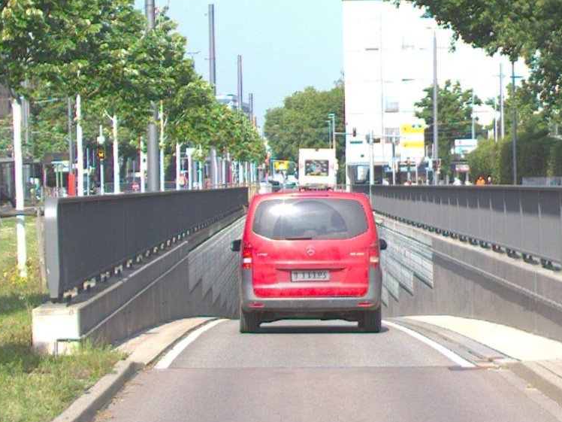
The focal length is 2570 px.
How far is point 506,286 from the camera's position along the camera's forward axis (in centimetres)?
3834

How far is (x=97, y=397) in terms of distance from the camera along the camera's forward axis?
1847cm

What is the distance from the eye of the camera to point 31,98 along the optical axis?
3534cm

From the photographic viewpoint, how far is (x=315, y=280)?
108 feet

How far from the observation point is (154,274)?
3401 centimetres

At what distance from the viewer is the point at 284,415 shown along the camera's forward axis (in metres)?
18.4

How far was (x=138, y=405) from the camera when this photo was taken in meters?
19.3

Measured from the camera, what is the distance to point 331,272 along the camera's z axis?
3275cm

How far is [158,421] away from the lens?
17.8 m

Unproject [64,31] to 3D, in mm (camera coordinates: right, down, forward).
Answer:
(-2913, -2398, 34744)
